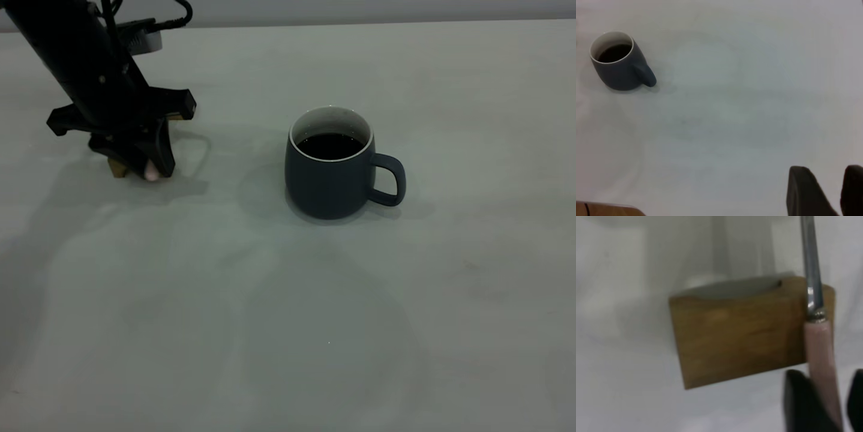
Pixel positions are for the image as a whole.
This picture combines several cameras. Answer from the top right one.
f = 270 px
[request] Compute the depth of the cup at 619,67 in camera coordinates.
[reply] 50.3 cm
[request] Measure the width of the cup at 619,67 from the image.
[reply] 9.5 cm
